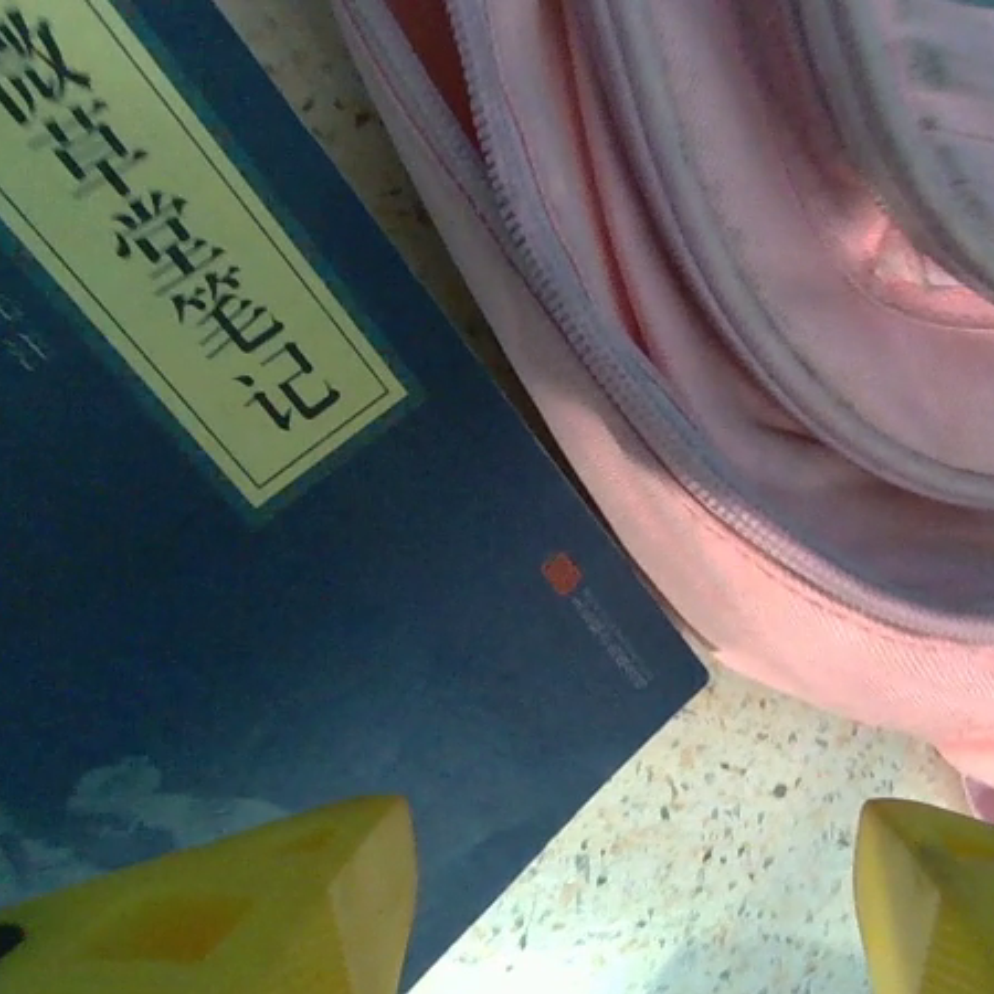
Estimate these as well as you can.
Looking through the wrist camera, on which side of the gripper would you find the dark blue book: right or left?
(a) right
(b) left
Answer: (b)
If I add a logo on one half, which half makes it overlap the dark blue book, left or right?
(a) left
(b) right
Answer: (a)
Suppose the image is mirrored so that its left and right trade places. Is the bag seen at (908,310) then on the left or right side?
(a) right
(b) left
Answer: (b)
